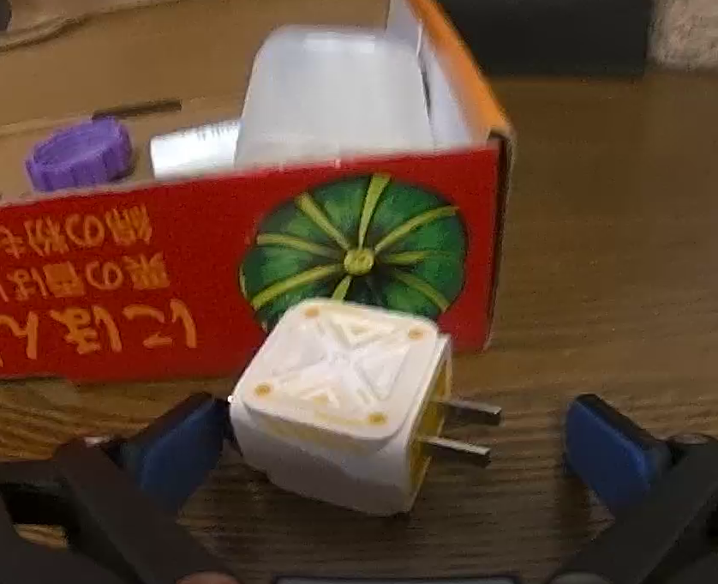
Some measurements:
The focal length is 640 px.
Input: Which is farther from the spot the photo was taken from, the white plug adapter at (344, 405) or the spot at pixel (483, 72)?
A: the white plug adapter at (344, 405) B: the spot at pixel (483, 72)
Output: B
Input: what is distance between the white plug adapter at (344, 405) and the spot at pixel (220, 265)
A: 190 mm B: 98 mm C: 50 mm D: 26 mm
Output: C
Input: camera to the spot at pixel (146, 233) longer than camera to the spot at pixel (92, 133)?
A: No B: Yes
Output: A
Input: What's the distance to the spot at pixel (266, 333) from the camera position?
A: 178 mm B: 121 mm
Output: A
